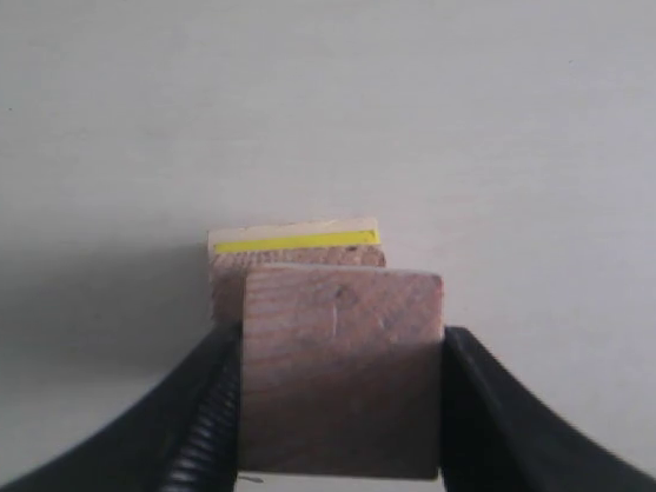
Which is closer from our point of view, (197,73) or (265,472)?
(265,472)

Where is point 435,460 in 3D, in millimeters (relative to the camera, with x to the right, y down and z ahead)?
(13, 26, 73)

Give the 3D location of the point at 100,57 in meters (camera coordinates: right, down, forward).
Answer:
(-0.134, -0.112, 0.343)

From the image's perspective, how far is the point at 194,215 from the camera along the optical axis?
0.34 meters

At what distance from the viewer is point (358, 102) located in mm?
347

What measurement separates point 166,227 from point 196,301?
0.05m

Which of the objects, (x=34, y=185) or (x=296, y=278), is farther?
(x=34, y=185)

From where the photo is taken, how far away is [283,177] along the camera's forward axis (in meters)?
0.34

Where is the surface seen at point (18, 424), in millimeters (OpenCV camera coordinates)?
(-171, 98, 334)

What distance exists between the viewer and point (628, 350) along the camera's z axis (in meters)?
0.35

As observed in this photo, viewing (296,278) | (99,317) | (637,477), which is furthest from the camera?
(99,317)

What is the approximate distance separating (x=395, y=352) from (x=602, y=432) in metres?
0.29

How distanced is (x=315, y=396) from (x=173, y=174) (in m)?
0.28

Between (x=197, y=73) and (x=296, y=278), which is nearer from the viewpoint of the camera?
(x=296, y=278)

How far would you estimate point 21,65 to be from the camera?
341 mm

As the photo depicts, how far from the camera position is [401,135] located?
0.35m

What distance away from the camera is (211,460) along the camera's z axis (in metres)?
0.09

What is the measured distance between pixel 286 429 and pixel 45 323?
0.30 meters

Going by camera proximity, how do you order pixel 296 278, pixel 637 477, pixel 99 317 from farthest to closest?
pixel 99 317, pixel 296 278, pixel 637 477

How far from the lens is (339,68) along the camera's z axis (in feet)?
1.14

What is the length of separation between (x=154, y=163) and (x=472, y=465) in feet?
0.96

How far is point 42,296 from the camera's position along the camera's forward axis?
337 mm

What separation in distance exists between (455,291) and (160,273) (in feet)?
0.57
